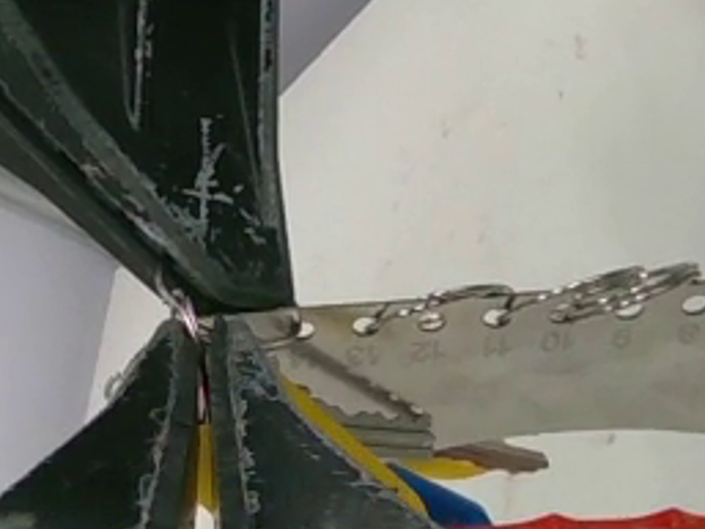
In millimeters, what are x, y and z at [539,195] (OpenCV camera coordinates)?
(81, -31, 490)

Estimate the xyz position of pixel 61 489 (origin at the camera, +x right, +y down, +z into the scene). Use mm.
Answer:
(-24, 18, 86)

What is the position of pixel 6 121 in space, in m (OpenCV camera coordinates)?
(-0.057, -0.023, 0.170)

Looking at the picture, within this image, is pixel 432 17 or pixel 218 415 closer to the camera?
pixel 218 415

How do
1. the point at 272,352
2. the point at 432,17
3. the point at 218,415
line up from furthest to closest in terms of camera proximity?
the point at 432,17, the point at 272,352, the point at 218,415

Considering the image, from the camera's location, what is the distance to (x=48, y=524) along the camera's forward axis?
7.7cm

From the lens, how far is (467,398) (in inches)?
6.88

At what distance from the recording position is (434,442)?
17.7cm

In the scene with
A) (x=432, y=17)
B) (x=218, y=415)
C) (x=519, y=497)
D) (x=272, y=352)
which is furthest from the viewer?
(x=432, y=17)

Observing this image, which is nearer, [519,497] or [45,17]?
[45,17]

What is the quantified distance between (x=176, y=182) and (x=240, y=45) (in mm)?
35

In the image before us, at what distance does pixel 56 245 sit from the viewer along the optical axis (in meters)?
0.966

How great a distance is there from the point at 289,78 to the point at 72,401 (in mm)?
325

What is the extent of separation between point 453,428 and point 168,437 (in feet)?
0.277

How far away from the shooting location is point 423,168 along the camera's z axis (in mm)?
584

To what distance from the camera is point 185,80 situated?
180 mm

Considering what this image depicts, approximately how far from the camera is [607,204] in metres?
0.451

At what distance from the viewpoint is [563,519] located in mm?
399

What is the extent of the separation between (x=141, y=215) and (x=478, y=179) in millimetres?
386

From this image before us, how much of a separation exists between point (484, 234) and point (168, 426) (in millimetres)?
419

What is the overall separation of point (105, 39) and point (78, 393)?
762 millimetres

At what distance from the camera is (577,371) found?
0.580 feet
